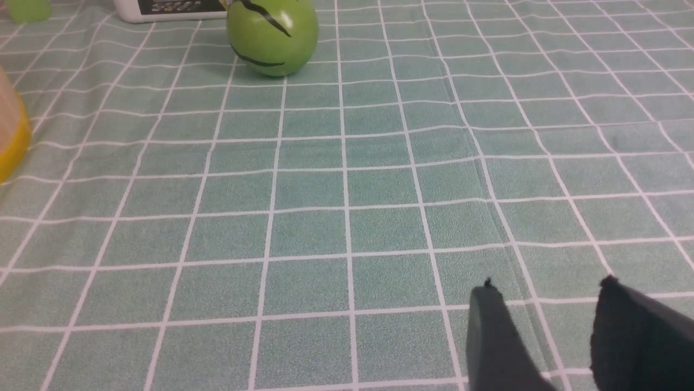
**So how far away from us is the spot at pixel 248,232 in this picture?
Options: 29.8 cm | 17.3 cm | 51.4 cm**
29.8 cm

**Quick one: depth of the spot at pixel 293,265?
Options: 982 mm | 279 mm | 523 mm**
279 mm

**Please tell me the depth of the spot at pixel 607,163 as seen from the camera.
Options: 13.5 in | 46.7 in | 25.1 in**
13.5 in

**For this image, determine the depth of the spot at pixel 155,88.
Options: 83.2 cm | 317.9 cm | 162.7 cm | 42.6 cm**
42.6 cm

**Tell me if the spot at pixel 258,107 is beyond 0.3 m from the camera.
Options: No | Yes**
Yes

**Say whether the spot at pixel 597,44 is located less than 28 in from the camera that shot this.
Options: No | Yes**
Yes

